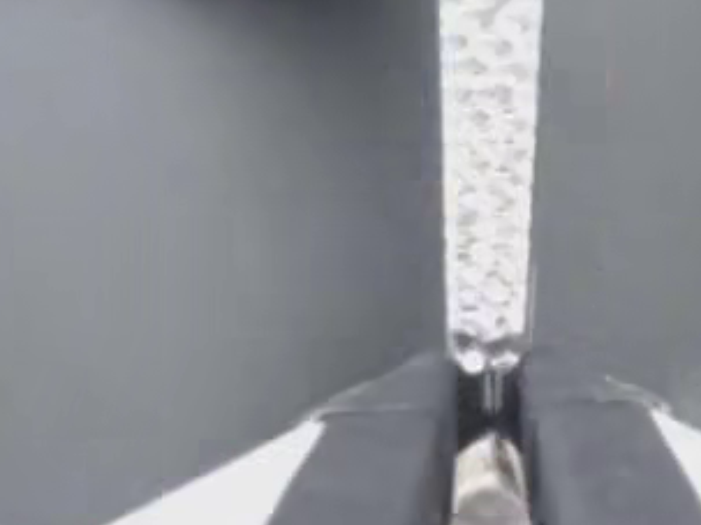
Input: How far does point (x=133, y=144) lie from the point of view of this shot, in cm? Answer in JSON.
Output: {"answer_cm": 52.0}
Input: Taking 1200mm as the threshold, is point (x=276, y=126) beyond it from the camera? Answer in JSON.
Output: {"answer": false}
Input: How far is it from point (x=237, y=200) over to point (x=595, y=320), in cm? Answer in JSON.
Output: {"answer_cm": 13.2}
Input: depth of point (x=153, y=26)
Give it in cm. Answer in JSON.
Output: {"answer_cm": 55.1}
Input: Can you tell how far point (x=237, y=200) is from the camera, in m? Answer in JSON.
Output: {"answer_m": 0.492}
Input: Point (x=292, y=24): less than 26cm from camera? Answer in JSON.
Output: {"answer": false}
